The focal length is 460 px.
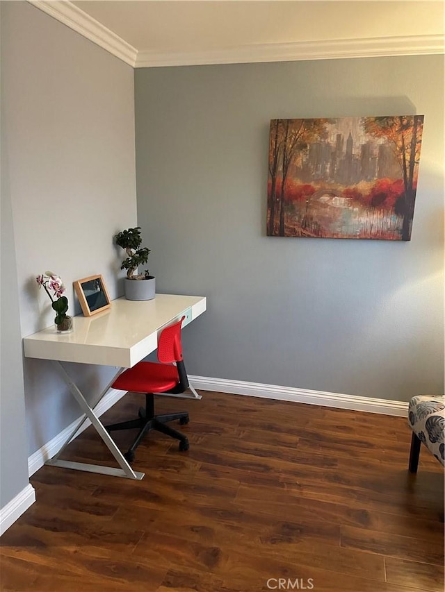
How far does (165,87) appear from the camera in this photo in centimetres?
319

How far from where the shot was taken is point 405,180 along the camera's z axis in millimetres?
2859

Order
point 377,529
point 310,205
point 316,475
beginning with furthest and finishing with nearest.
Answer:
point 310,205 → point 316,475 → point 377,529

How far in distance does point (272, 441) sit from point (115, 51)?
265 centimetres

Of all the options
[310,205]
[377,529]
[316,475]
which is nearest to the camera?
[377,529]

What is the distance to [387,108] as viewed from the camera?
2.85m

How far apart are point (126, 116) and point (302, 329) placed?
193 cm

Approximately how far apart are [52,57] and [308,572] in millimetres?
2702

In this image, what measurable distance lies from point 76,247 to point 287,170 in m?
1.44

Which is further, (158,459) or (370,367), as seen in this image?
(370,367)

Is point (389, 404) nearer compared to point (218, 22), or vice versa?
point (218, 22)

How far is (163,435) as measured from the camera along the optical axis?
9.33ft

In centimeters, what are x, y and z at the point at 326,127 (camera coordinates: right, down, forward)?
(66, -108, 293)

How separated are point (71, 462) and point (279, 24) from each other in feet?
8.88

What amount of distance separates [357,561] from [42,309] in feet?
6.23

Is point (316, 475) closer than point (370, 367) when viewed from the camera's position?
Yes

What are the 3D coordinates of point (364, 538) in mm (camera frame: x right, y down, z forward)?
(626, 1068, 2023)

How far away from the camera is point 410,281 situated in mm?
2994

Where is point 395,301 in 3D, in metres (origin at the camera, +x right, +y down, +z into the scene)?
(1.15, 0.04, 3.04)

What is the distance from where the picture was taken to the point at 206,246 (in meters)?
3.33

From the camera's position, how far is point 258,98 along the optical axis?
120 inches

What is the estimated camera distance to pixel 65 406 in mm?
2721

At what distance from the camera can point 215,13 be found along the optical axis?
2.46 metres
